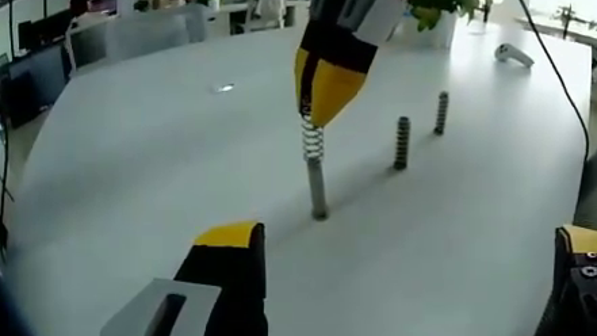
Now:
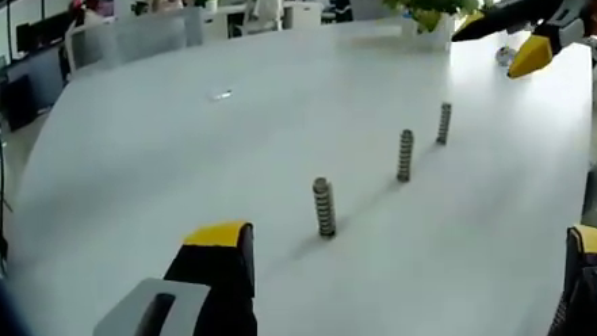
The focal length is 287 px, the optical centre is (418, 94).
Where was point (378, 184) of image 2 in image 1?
[374, 170]
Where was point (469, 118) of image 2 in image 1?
[466, 110]
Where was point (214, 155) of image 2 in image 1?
[216, 143]
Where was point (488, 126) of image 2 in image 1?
[484, 118]
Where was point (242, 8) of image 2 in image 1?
[245, 7]
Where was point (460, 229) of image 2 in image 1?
[454, 214]
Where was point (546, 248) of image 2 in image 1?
[539, 234]
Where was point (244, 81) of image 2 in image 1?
[246, 76]
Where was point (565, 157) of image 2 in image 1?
[561, 149]
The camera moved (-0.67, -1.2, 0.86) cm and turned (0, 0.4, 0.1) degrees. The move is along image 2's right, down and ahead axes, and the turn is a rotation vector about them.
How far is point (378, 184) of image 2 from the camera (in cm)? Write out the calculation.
In image 1: (374, 170)
Lens distortion: small
Without the rotation = (374, 170) rotated by (0, -0.4, -0.1) degrees = (372, 170)
Shift in y = 170 − 184 = -14 px
Pixels from centre = 170 − 94 = 76 px
Depth = (focal length × move down − pixels from centre × move ahead) / shift = (287 × (-1.2) − 76 × 0.86) / (-14) = (-344.4 − 65.36) / (-14) = -409.76 / (-14) = 29.3 cm
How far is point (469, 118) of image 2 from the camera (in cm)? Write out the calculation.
In image 1: (466, 110)
Lens distortion: small
Without the rotation = (466, 110) rotated by (0, -0.4, -0.1) degrees = (464, 110)
Shift in y = 110 − 118 = -8 px, too small to triangulate
Depth ≈ 46.7 cm
